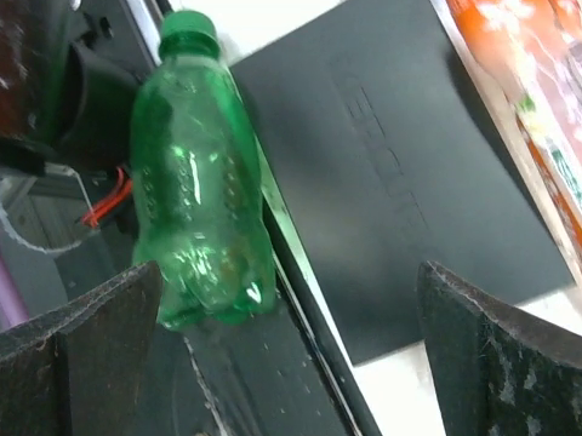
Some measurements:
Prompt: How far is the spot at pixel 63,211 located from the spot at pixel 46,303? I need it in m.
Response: 0.057

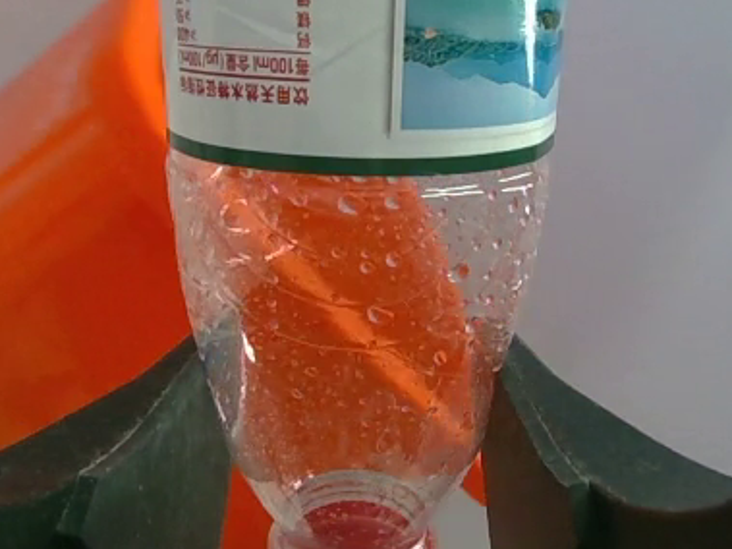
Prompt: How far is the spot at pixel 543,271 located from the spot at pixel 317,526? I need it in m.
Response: 0.700

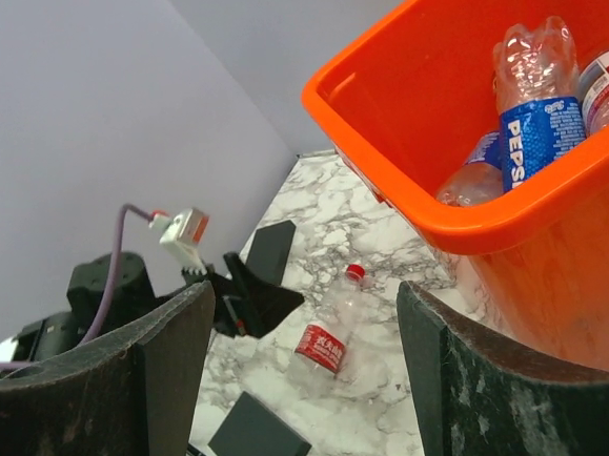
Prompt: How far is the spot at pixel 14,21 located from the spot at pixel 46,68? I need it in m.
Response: 0.080

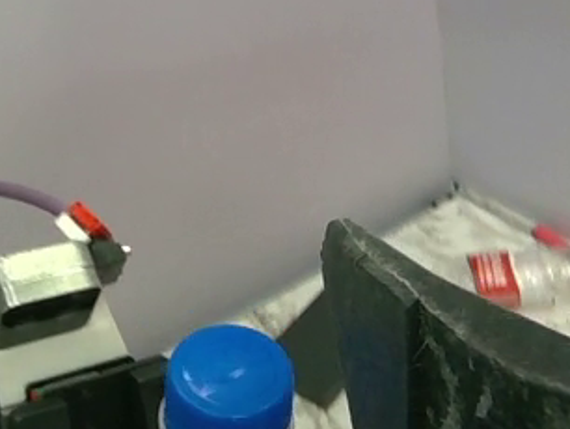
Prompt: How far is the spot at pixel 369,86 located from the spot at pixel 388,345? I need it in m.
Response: 0.921

